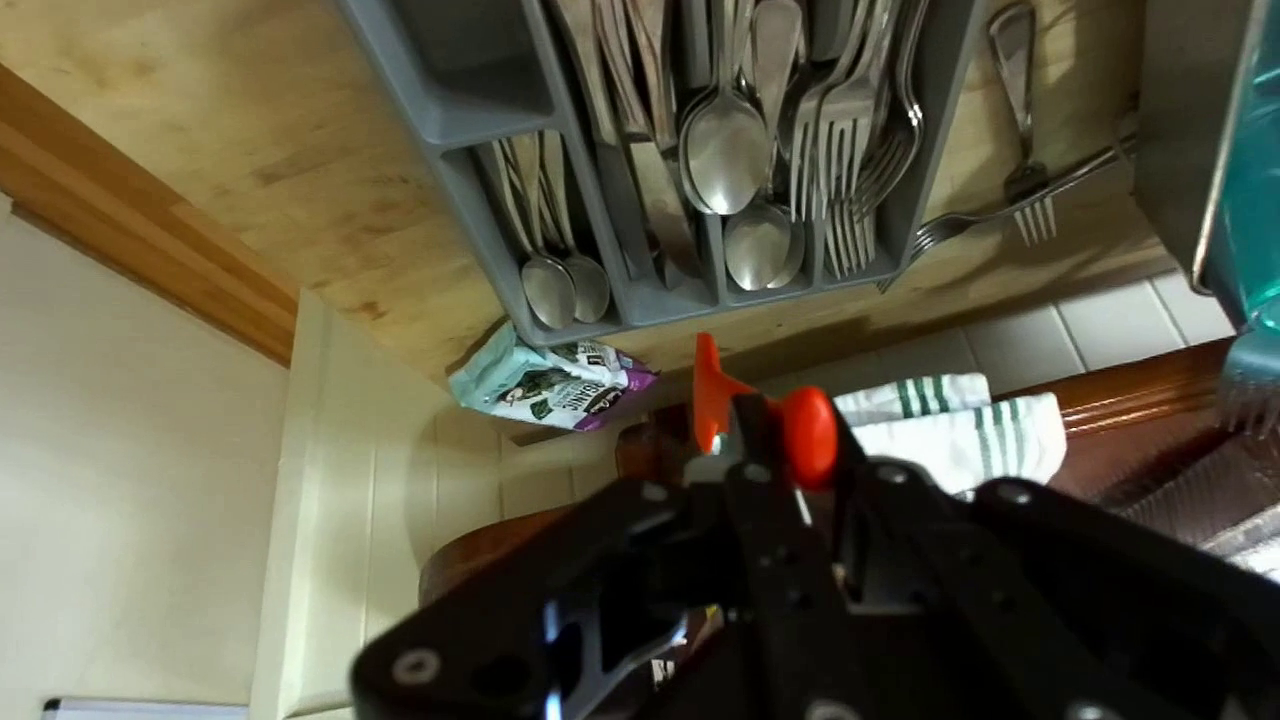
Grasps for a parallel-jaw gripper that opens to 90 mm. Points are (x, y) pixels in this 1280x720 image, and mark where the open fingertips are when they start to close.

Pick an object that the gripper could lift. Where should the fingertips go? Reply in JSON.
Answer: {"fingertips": [[775, 191], [871, 160]]}

